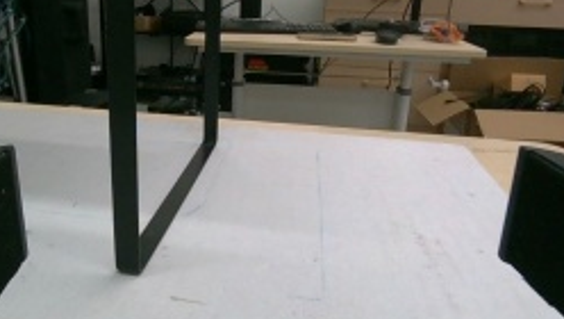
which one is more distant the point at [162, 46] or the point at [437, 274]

The point at [162, 46]

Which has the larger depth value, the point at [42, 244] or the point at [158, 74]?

The point at [158, 74]

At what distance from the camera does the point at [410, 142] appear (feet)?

1.5 feet

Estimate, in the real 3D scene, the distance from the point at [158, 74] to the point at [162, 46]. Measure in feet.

0.8 feet

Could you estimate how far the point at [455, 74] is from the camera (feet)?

7.6 feet

